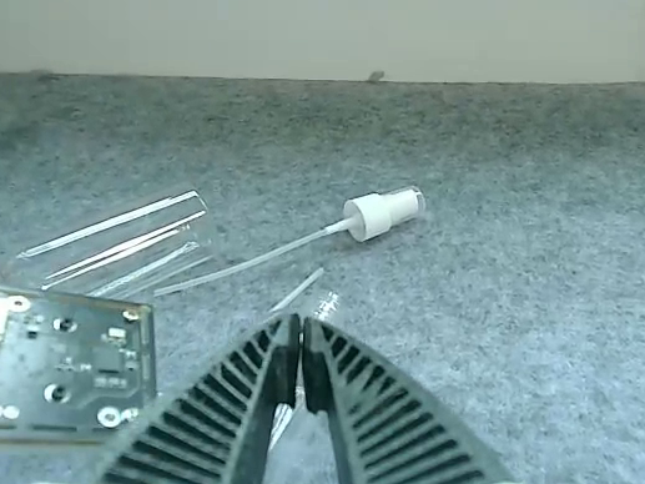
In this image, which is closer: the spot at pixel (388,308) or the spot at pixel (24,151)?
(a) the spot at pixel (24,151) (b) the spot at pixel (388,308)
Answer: (b)
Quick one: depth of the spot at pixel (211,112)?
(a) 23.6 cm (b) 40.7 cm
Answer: (b)
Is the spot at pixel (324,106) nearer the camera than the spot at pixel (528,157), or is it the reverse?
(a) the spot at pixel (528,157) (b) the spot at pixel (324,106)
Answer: (a)
